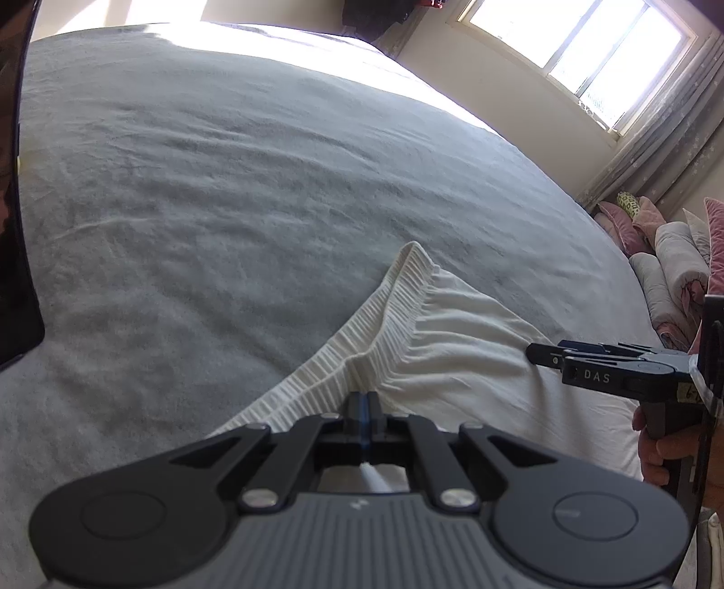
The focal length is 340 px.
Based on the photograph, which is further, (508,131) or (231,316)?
(508,131)

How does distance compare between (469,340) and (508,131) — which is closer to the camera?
(469,340)

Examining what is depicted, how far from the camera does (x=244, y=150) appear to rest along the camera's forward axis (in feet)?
0.818

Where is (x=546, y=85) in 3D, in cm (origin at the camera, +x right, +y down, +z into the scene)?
(125.9, -156.9, 160.6)

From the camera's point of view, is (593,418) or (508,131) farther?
(508,131)

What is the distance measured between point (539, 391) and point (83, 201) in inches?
14.20

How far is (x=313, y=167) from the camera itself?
10.93 inches

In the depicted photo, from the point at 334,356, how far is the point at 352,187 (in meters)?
0.183

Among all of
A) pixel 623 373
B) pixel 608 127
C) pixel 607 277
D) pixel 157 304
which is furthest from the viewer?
pixel 608 127

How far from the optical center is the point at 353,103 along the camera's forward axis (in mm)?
478

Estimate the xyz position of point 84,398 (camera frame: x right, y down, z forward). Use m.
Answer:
(-0.113, 0.032, 0.102)

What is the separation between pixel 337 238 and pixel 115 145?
20.0 centimetres

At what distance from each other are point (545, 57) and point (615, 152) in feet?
2.675

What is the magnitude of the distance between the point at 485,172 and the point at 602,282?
0.345 metres

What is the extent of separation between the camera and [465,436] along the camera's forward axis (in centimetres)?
8.8

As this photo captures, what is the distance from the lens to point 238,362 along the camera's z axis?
0.478ft

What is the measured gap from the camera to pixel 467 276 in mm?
293

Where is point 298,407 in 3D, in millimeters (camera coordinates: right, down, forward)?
(-26, 37, 139)

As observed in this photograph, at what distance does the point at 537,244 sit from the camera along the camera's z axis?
1.510 ft

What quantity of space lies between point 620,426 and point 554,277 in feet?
0.731

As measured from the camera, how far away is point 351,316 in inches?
7.67

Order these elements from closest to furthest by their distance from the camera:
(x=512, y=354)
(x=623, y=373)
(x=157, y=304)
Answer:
(x=157, y=304), (x=623, y=373), (x=512, y=354)

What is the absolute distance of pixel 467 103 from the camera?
1898 millimetres
